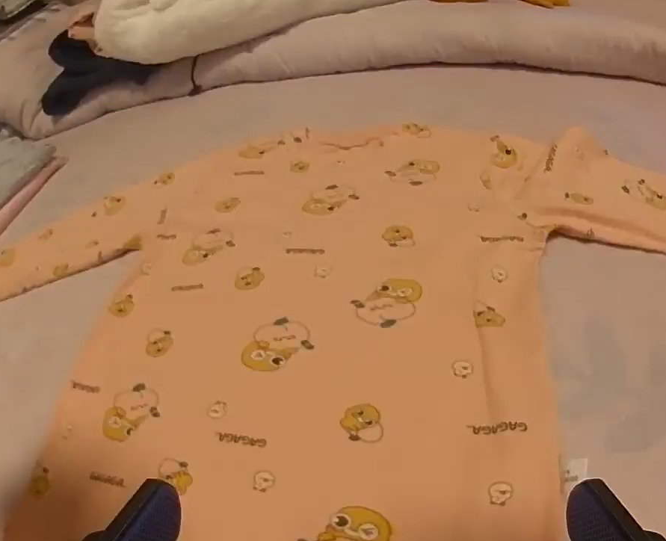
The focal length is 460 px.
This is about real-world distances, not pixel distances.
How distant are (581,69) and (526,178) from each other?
30.4 centimetres

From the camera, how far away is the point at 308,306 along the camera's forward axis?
31.0cm

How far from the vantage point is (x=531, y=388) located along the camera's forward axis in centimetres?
23.2

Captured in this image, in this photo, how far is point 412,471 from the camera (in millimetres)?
214

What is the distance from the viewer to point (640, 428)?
201mm

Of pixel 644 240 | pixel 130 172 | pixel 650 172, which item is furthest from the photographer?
pixel 130 172

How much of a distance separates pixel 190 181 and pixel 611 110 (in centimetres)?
47.5

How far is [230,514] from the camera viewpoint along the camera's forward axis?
0.21 m

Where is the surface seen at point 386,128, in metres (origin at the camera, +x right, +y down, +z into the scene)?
(0.051, -0.146, 0.456)

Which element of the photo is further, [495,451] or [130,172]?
[130,172]

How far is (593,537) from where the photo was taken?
0.255 ft

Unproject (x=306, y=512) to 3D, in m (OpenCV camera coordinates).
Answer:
(-0.015, 0.120, 0.208)

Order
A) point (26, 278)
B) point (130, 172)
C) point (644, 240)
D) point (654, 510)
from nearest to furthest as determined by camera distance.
point (654, 510), point (644, 240), point (26, 278), point (130, 172)

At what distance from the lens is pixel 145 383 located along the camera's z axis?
28.8 cm

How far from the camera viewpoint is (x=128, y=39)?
57.8 cm

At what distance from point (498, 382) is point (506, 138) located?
0.831 ft

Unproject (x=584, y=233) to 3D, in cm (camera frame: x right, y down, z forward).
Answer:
(18.3, -3.3, 30.6)

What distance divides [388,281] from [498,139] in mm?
194

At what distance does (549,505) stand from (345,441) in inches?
4.43

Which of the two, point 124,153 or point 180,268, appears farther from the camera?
point 124,153

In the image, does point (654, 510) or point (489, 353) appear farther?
point (489, 353)

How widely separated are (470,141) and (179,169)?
0.31 meters

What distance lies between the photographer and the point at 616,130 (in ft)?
1.35
